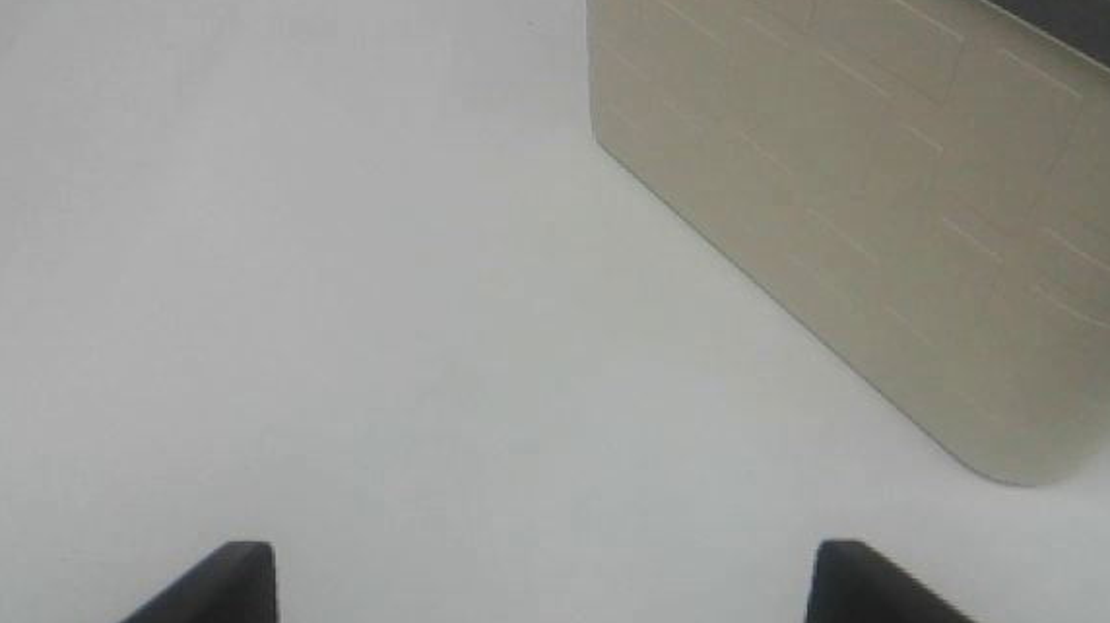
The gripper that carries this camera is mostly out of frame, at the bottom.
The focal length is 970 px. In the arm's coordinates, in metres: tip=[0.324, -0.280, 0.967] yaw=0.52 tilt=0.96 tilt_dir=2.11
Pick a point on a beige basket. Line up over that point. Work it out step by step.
Beige basket: pixel (889, 177)
Where the gripper would land: below the image
Gap right in the image ≈ 0.131 m
Gap up in the image ≈ 0.217 m
Image right, in the arm's axes = (cos(yaw), sin(yaw)) = (cos(0.52), sin(0.52)) = (0.868, 0.497)
Image up, in the arm's axes = (-sin(yaw), cos(yaw)) = (-0.497, 0.868)
Move = gap right × image right + gap up × image up = 0.131 × (0.868, 0.497) + 0.217 × (-0.497, 0.868) = (0.006, 0.253) m
Target = tip + move = (0.324, -0.280) + (0.006, 0.253) = (0.330, -0.027) m
Length of the move = √(0.006² + 0.253²) = 0.253 m
Lined up to begin with (within 0.02 m)? 0.253 ≥ 0.02, so no
